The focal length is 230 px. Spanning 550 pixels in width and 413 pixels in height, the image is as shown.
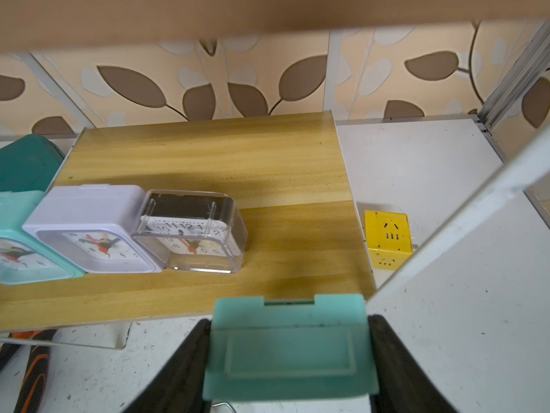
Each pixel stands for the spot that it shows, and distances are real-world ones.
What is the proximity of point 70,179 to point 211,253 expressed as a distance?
18.9cm

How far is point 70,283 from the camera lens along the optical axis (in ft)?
0.625

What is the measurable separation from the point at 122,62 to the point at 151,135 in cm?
26.2

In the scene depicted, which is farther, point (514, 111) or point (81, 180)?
point (514, 111)

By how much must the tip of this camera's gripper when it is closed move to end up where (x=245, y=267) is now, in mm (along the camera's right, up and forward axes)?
(-29, 4, 91)

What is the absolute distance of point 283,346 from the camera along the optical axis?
7.8 centimetres

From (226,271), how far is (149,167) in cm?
14.6

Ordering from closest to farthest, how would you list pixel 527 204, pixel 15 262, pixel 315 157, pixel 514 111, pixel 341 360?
pixel 341 360, pixel 15 262, pixel 315 157, pixel 527 204, pixel 514 111

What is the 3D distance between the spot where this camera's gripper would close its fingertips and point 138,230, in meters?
0.115

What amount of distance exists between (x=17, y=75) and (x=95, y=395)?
21.29 inches

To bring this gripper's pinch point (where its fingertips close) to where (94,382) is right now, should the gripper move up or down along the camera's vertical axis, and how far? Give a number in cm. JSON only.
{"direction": "down", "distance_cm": 14.8}

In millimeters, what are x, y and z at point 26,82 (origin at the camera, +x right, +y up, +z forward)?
(-475, 222, 465)

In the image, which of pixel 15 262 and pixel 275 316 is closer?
pixel 275 316

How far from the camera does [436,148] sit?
452mm

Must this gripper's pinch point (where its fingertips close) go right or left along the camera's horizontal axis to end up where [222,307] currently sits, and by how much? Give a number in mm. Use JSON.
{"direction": "left", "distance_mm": 24}

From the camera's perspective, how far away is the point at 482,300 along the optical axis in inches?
11.91

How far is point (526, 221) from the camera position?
0.357 m

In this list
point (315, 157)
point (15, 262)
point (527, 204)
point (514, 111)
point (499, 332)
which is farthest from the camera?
point (514, 111)

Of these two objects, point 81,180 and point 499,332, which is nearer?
point 81,180

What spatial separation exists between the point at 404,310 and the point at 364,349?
11.18 inches

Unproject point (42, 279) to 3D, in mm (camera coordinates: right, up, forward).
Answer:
(-178, -52, 188)

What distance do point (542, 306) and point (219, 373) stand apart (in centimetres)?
44.2

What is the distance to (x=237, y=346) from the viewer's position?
7.8 cm

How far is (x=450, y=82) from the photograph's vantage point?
18.04 inches

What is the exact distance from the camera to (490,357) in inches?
10.63

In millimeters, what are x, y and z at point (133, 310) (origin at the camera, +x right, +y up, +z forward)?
(-103, -71, 176)

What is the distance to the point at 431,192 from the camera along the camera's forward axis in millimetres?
400
